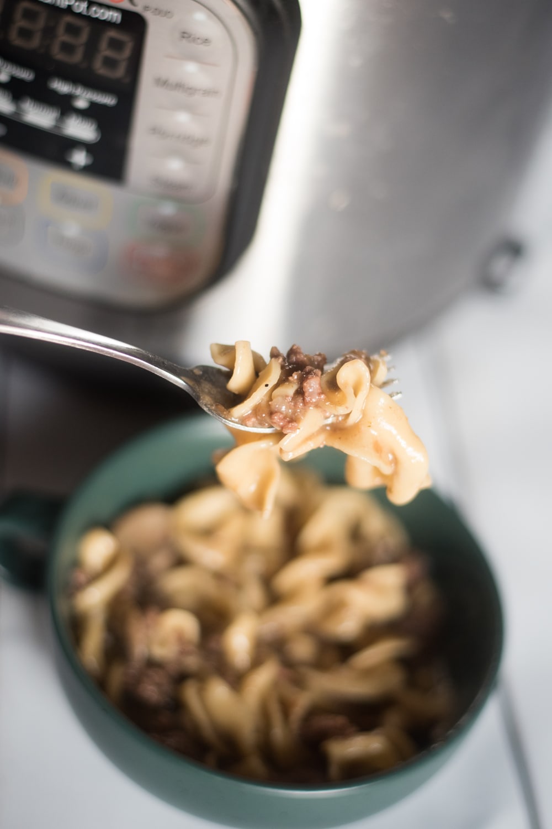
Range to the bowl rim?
0.348 metres
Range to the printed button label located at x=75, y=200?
0.395 metres
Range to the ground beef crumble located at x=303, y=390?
0.354 metres
